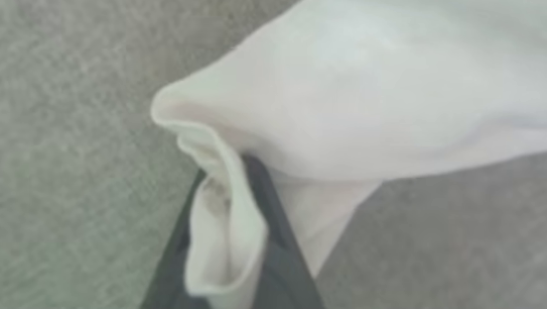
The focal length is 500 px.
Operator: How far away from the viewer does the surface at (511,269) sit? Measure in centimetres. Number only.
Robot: 10.5
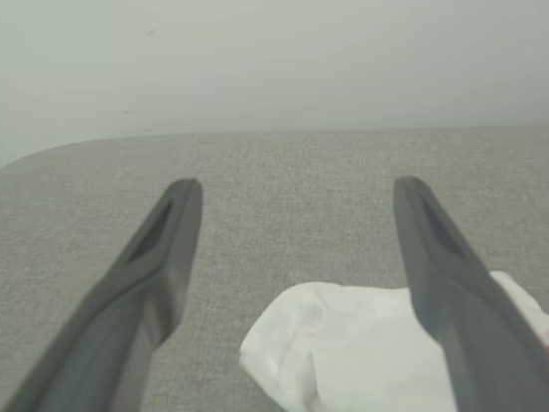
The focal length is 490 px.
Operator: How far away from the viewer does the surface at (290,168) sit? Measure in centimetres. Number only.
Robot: 38.0
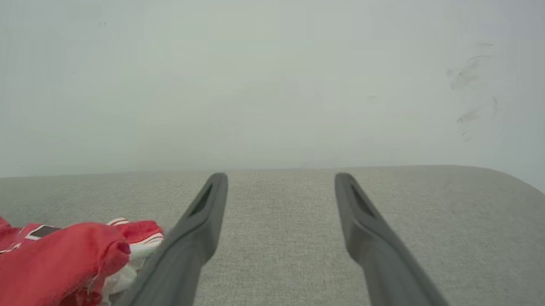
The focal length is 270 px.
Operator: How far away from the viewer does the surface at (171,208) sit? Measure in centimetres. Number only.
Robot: 34.4
